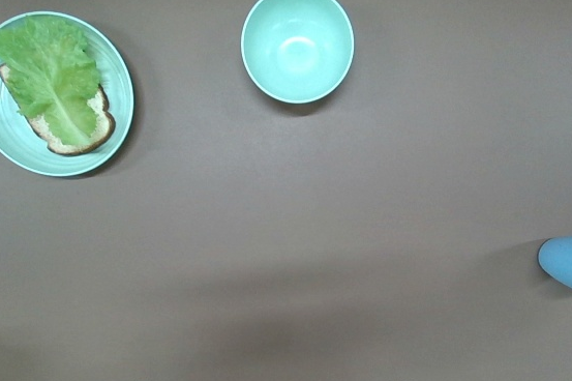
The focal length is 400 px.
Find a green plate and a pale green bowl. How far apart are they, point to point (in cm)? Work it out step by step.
Green plate: at (7, 129), depth ≈ 51.9 cm
Pale green bowl: at (297, 38), depth ≈ 51.5 cm
Gap across the image ≈ 39.6 cm
Depth gap = 51.9 - 51.5 = 0.4 cm
Total distance = sqrt(gap across the image^2 + depth gap^2) = sqrt(39.6^2 + 0.4^2) = 39.6 cm
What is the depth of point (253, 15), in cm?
47.4
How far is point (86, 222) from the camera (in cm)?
55.3
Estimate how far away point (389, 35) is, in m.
0.529
